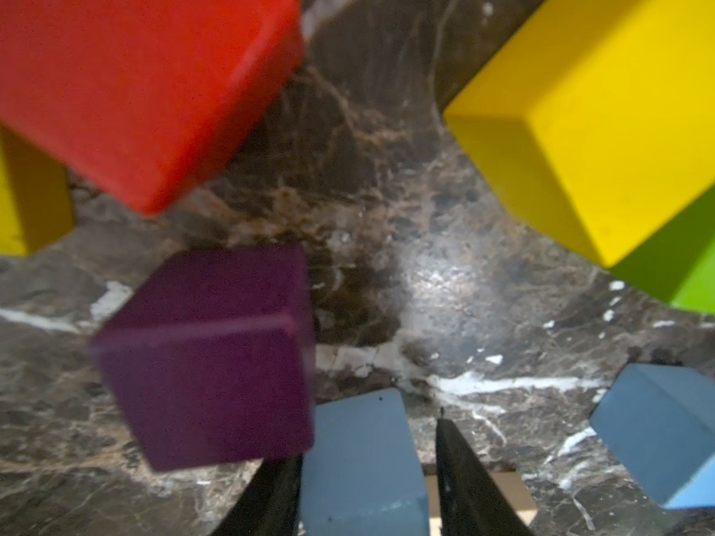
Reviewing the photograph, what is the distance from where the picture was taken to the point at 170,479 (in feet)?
0.327

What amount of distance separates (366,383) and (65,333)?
7.6 cm

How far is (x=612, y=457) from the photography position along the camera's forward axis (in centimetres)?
13.0

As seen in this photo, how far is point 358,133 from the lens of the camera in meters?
0.062

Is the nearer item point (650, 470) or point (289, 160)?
point (289, 160)

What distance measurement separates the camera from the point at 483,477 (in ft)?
0.231

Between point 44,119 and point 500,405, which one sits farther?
point 500,405

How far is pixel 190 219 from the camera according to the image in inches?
2.59

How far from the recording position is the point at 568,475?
0.132 m

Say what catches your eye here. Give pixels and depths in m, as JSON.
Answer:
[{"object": "blue block", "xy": [357, 482], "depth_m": 0.074}]

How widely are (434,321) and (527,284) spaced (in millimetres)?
28

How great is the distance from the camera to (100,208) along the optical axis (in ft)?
0.206

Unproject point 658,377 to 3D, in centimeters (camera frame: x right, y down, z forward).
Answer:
(10.3, 3.5, 9.7)

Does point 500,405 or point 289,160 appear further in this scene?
point 500,405

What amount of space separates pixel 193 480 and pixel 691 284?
139 mm

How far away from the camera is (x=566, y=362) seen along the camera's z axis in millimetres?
99

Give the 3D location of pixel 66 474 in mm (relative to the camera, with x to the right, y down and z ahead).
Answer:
(-86, 58, 93)

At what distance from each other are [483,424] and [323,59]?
0.117m
